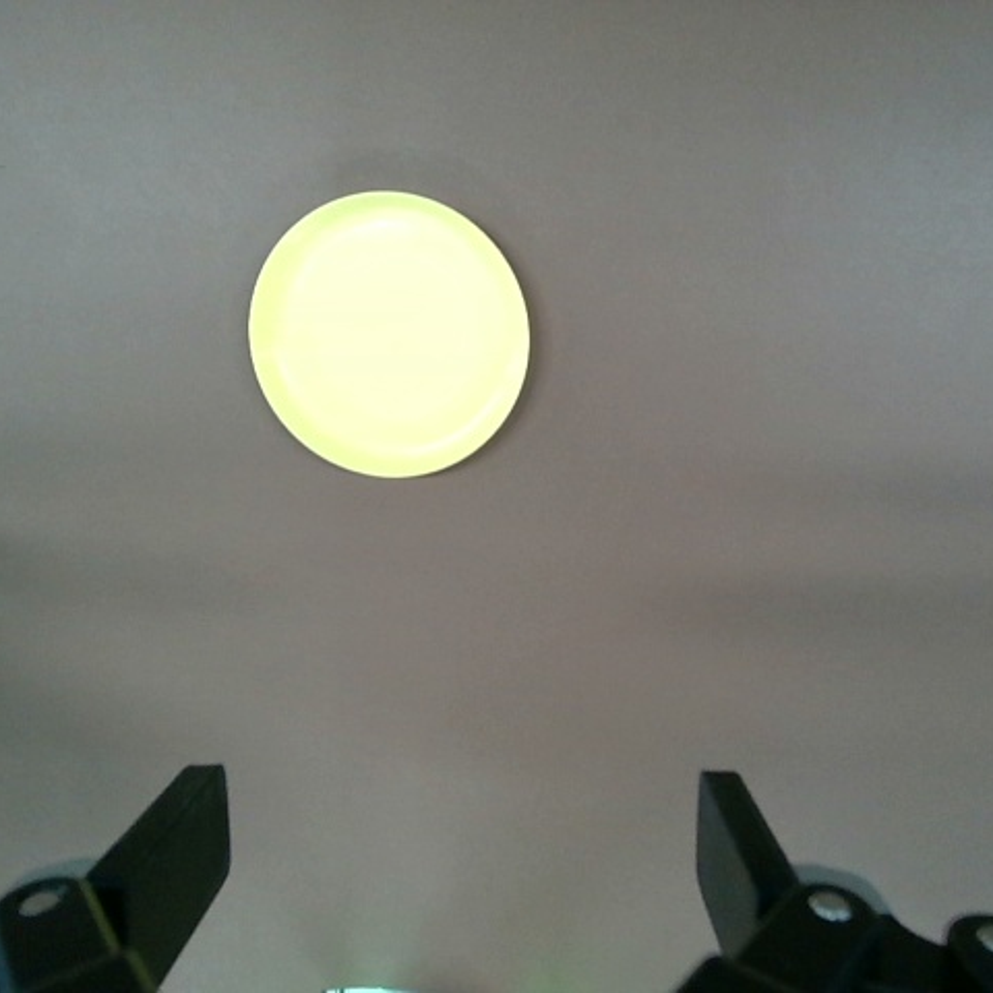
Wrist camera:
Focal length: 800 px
Tell the distance of the fingers tips to the yellow plate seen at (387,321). In centimetres, please. Use a full sentence.
From the fingertips, the distance to the yellow plate comes to 42.0 cm.
